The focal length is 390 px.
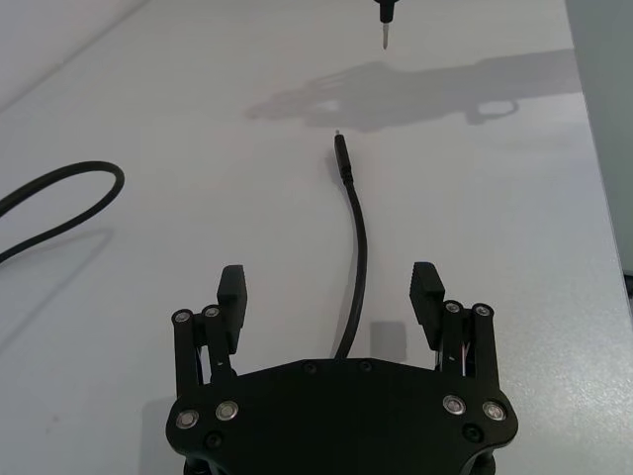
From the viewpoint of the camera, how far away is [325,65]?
0.35 metres

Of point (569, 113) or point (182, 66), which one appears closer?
point (569, 113)

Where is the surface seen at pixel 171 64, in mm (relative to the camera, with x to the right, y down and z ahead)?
(-151, -182, 405)

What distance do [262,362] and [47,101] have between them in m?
0.38

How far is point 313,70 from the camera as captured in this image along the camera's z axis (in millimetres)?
350

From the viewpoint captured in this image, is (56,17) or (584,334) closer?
(584,334)

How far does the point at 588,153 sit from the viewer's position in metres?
0.23

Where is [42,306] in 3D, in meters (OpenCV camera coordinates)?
(-0.151, 0.037, 0.213)

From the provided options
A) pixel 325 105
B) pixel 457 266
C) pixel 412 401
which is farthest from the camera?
pixel 325 105

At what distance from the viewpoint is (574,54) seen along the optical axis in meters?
0.30

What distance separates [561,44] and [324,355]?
0.32m

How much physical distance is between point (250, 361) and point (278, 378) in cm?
7.3

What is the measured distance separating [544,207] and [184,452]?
205 millimetres

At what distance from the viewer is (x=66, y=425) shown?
0.17m

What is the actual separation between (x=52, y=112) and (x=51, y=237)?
0.19 metres

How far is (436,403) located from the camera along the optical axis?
3.96 inches

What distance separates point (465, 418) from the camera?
0.10 m

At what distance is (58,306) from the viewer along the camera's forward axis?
0.696 ft

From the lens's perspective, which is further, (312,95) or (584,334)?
(312,95)

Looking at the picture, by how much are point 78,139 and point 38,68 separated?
181mm

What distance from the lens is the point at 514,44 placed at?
32.8 centimetres

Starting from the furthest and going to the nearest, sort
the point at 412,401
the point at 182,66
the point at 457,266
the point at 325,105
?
1. the point at 182,66
2. the point at 325,105
3. the point at 457,266
4. the point at 412,401

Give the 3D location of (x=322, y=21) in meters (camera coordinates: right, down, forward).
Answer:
(0.008, -0.238, 0.422)
